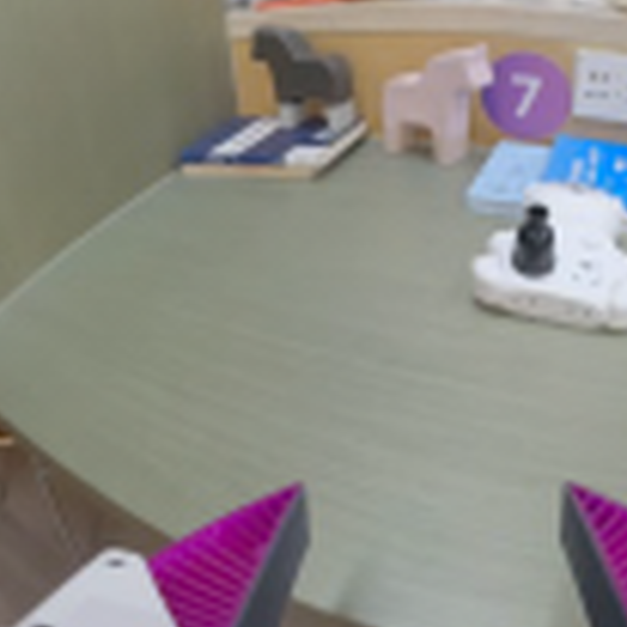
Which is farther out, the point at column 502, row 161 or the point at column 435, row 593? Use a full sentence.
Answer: For the point at column 502, row 161 versus the point at column 435, row 593, the deeper object is the point at column 502, row 161.
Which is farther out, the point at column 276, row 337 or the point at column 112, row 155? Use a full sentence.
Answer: For the point at column 276, row 337 versus the point at column 112, row 155, the deeper object is the point at column 112, row 155.
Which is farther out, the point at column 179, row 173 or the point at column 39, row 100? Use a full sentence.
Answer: For the point at column 179, row 173 versus the point at column 39, row 100, the deeper object is the point at column 179, row 173.
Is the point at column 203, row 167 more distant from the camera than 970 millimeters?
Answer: no
